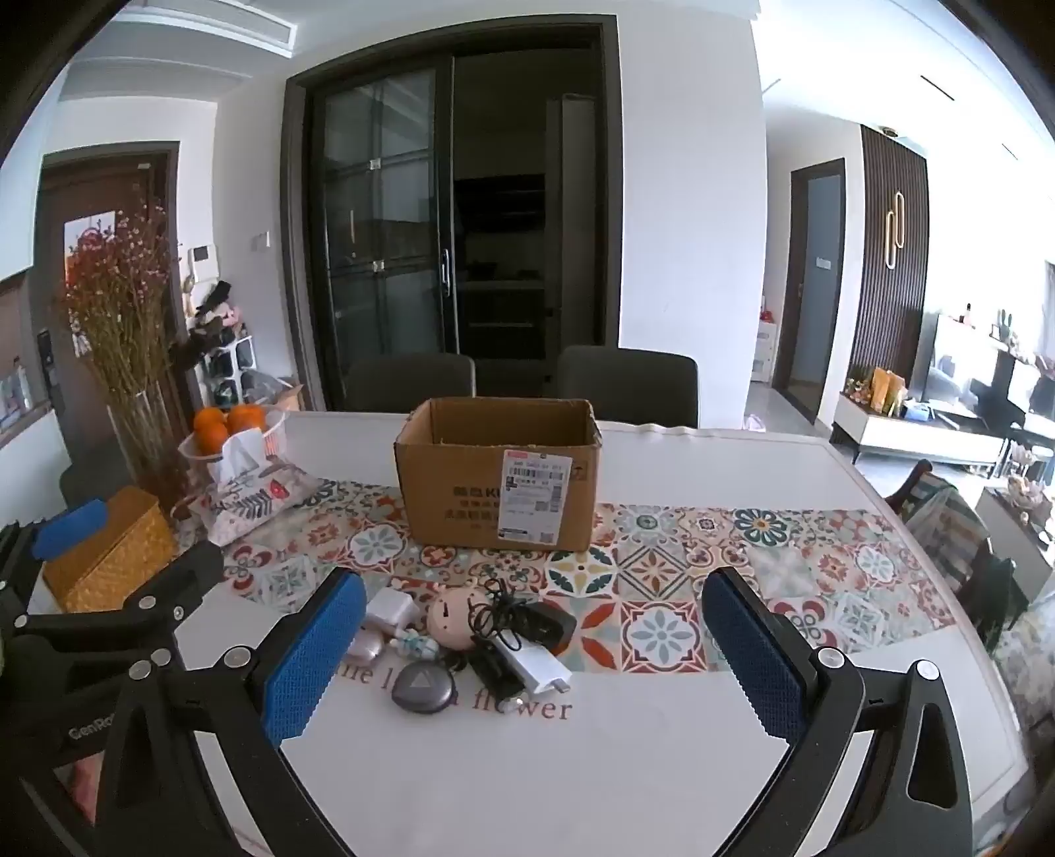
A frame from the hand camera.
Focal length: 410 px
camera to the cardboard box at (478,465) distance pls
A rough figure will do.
18 inches
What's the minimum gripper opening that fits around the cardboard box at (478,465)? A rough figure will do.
9 inches
